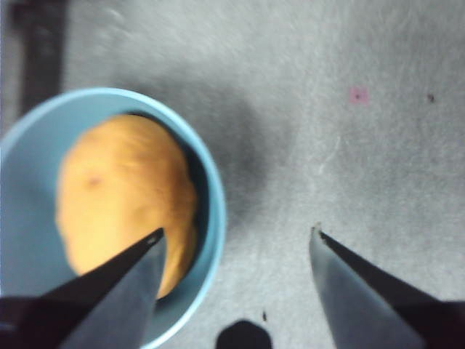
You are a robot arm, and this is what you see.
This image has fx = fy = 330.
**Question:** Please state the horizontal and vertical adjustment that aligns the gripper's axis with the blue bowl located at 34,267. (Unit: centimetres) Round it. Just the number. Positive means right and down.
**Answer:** (-11, +4)

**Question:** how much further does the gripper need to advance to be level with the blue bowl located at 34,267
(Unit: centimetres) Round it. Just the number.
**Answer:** 3

